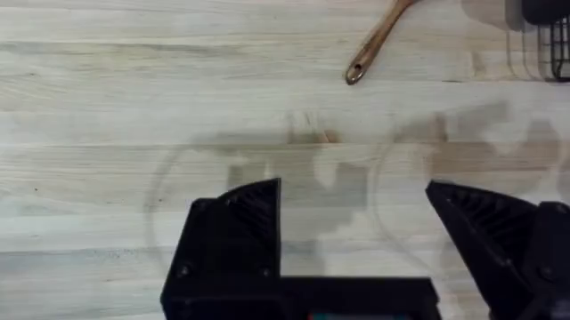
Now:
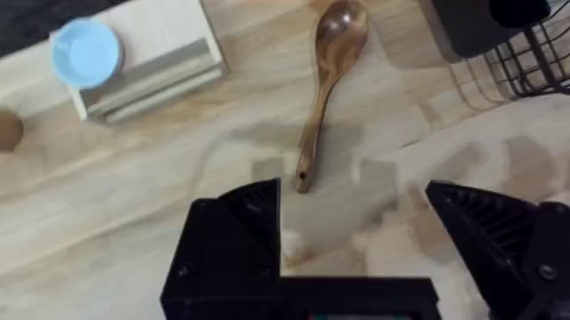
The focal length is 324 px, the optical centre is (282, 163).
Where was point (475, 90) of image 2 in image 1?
[520, 60]
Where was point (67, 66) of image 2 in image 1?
out of view
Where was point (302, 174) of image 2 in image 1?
[357, 66]
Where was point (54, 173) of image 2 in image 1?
out of view
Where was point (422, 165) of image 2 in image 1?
[456, 103]
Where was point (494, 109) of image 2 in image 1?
[529, 82]
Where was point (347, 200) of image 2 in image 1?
[384, 107]
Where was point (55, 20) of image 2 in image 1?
out of view
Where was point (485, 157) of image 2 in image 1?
[508, 118]
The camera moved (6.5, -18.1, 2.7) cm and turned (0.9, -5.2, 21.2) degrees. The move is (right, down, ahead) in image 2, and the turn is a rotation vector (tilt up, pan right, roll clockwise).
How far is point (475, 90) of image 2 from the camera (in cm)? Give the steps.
Same point in image 1: (520, 60)
Lens distortion: small
Without the rotation = (520, 60) rotated by (-0.9, 5.2, -21.2) degrees = (508, -31)
Disparity in y = -31 - 90 = -121 px
Pixels from centre = -31 - 163 = -194 px
Depth = (focal length * move down - pixels from centre * move ahead) / disparity = (324 * (-18.1) - (-194) * 2.7) / (-121) = (-5864.4 - (-523.8)) / (-121) = -5340.6 / (-121) = 44.1 cm
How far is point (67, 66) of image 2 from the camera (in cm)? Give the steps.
Same point in image 1: out of view, so can't triangulate
Depth by eye ~ 38.3 cm
